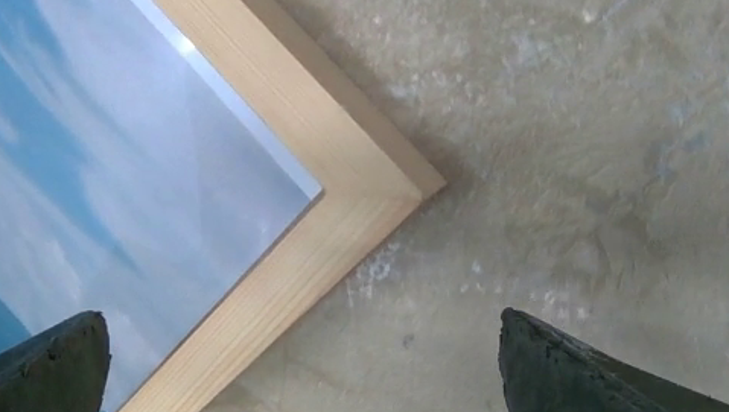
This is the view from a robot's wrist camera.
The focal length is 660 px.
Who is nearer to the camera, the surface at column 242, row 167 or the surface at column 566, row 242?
the surface at column 566, row 242
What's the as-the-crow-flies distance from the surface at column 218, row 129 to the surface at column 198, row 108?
0.4 inches
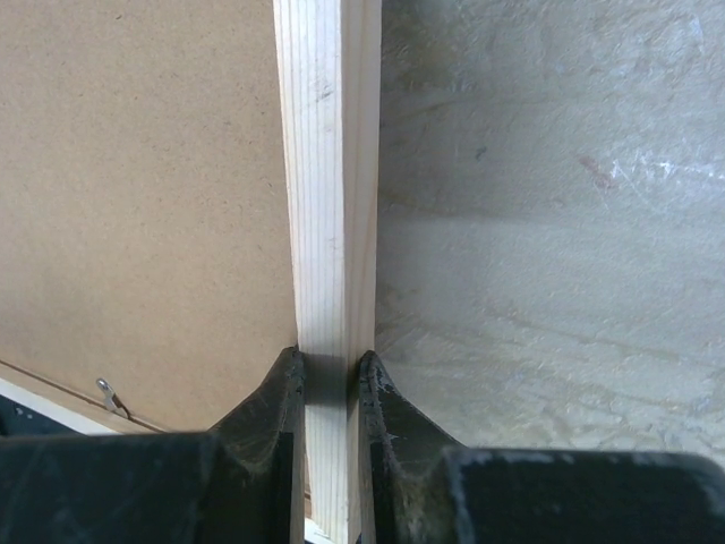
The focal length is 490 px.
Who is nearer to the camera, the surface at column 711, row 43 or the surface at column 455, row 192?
the surface at column 711, row 43
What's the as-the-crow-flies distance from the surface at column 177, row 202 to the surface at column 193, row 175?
0.6 inches
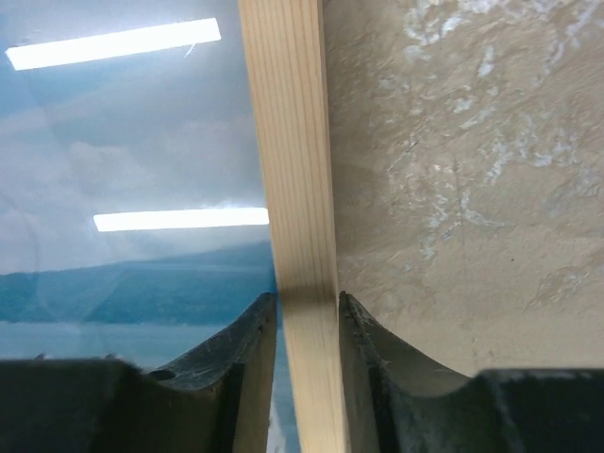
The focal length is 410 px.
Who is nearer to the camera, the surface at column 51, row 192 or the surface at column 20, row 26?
the surface at column 20, row 26
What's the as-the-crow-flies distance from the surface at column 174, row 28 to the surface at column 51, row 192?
3.2 inches
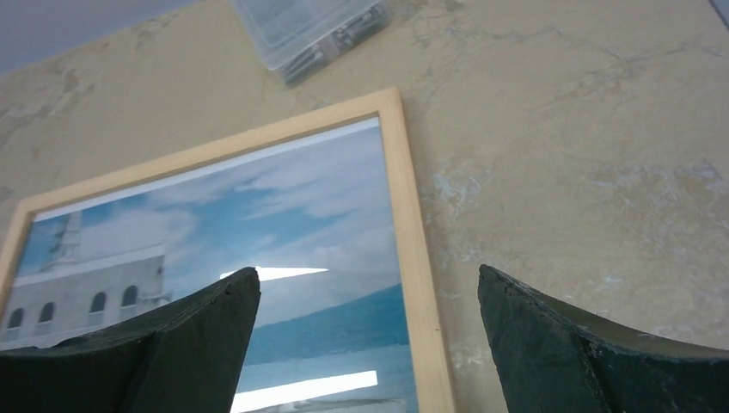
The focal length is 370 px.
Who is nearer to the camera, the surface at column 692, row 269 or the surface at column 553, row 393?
the surface at column 553, row 393
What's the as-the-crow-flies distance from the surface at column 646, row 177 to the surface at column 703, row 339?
4.0 inches
